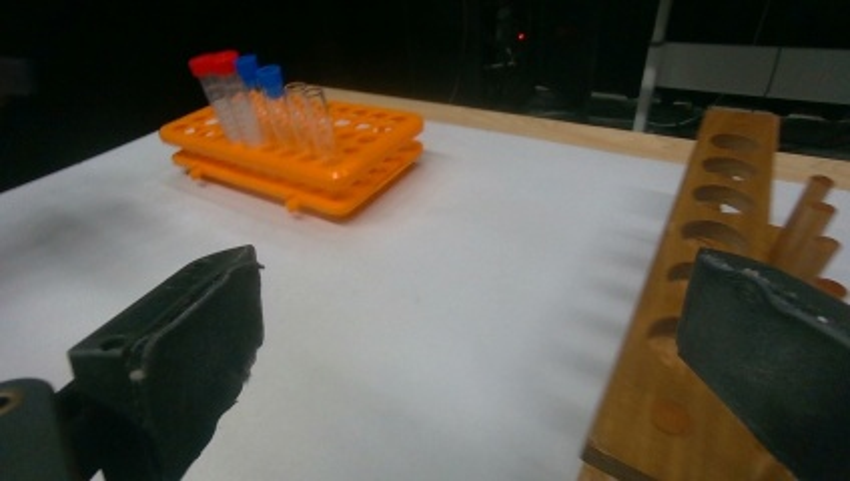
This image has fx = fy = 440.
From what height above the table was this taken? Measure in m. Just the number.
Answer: 0.195
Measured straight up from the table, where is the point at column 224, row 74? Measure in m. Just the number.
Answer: 0.110
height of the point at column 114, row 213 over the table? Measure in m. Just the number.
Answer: 0.000
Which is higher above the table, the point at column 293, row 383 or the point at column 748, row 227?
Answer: point at column 748, row 227
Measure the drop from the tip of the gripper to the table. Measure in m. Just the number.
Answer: 0.121
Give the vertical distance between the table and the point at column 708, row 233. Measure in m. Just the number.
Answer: 0.081
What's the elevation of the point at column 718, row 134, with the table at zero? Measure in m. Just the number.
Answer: 0.085
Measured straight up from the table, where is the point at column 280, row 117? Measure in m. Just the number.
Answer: 0.080
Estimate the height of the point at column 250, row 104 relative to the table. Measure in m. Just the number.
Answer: 0.085
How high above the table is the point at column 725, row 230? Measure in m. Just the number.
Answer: 0.084
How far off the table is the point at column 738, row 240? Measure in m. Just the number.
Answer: 0.084
